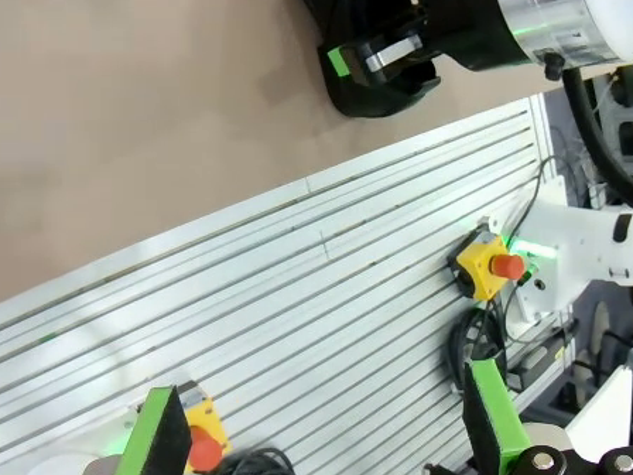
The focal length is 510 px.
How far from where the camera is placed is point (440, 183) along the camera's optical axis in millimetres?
742

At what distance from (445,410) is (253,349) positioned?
38.8 centimetres

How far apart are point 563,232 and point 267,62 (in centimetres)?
57.2

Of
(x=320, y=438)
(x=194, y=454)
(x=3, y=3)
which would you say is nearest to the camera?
(x=3, y=3)

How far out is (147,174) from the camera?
1.261 ft

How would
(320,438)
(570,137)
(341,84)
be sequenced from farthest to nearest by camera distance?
(570,137) > (320,438) > (341,84)

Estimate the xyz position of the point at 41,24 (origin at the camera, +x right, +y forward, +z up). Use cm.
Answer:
(-20.6, 32.3, 16.0)

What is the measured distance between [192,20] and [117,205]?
0.162 meters

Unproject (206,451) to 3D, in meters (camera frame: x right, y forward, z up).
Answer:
(-0.110, 0.476, -0.214)

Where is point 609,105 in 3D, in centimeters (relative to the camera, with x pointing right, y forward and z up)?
(144.5, 219.2, 65.5)

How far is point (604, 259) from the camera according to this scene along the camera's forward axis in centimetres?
70.1

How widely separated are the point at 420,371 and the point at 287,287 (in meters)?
0.280

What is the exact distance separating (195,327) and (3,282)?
26.1 centimetres

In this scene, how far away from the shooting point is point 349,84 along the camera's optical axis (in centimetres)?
42.4

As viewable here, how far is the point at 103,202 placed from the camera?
368 millimetres

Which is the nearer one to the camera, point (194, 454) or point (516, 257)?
point (194, 454)

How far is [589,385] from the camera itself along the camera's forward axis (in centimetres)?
237.1

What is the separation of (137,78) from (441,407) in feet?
2.253

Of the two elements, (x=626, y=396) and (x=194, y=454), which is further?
(x=626, y=396)

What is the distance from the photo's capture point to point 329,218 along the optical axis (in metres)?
0.646

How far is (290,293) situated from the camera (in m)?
0.626

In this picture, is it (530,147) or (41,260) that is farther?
(530,147)

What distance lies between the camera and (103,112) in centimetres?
35.9
